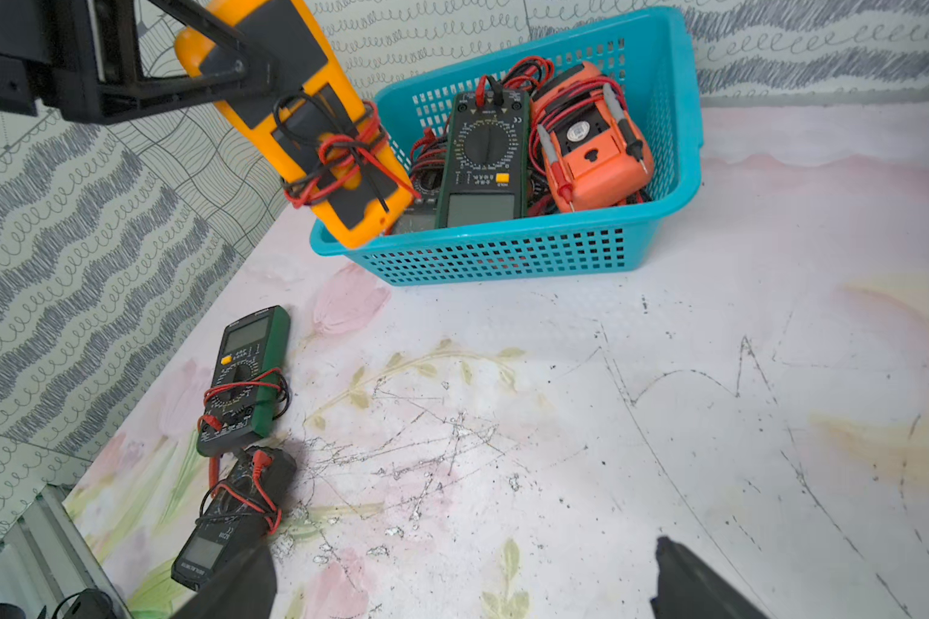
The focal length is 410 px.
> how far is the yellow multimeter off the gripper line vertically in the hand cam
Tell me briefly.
Around 0.133 m up, I think.
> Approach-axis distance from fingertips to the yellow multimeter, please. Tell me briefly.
The yellow multimeter: 0.179 m.
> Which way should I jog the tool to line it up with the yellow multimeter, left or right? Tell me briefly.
Hmm, left.
